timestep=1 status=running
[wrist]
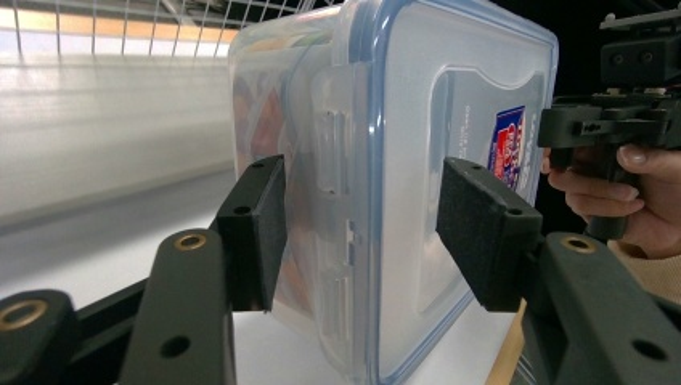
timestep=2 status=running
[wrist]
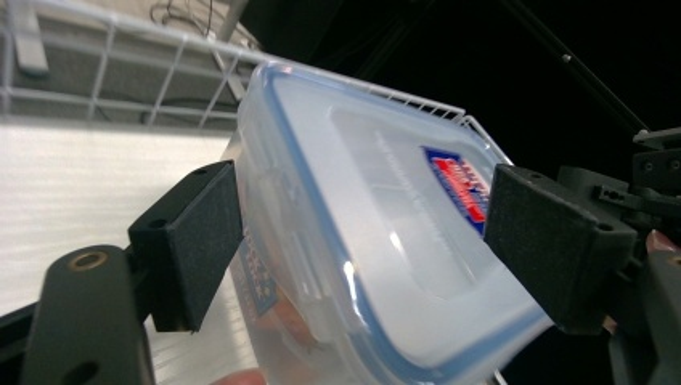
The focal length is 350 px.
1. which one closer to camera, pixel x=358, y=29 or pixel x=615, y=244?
Pixel x=615, y=244.
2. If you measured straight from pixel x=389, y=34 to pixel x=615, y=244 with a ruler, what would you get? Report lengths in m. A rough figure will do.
About 1.37 m.
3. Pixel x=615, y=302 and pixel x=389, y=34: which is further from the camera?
Pixel x=389, y=34.
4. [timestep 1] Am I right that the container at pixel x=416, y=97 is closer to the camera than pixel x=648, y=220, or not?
Yes.
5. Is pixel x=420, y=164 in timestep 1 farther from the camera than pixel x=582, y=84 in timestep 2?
No.
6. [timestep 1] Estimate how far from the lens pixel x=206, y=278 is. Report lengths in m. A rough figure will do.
About 0.06 m.
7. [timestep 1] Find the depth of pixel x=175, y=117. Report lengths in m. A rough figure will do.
About 0.32 m.
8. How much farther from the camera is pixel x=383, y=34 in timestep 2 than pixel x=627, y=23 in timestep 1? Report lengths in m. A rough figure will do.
1.06 m.
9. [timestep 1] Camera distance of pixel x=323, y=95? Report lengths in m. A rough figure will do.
About 0.10 m.
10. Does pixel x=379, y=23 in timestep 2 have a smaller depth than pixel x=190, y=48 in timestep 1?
No.
